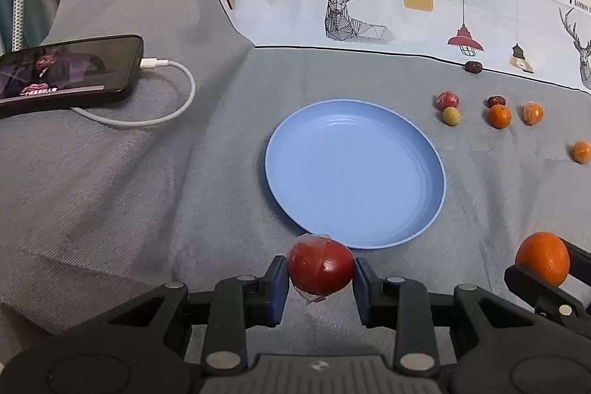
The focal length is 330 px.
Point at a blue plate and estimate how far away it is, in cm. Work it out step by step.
Position in the image: (357, 175)
Edges: (269, 141), (441, 205)
Size in the image = sqrt((441 - 269)^2 + (205 - 141)^2) = 184 px
Real size ≈ 19.7 cm
Depth = focal length * real size / size in the image = 330 * 19.7 / 184 = 35.3 cm
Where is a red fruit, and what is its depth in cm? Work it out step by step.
Position in the image: (320, 265)
Edges: (315, 295), (324, 237)
Size in the image = sqrt((324 - 315)^2 + (295 - 237)^2) = 59 px
Real size ≈ 2.6 cm
Depth = focal length * real size / size in the image = 330 * 2.6 / 59 = 14.5 cm
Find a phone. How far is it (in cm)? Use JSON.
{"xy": [91, 71], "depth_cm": 19.3}
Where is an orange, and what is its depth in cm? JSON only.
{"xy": [542, 253], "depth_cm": 15.2}
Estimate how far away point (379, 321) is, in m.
0.100
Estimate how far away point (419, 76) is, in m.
0.495
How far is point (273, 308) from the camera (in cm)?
9.8
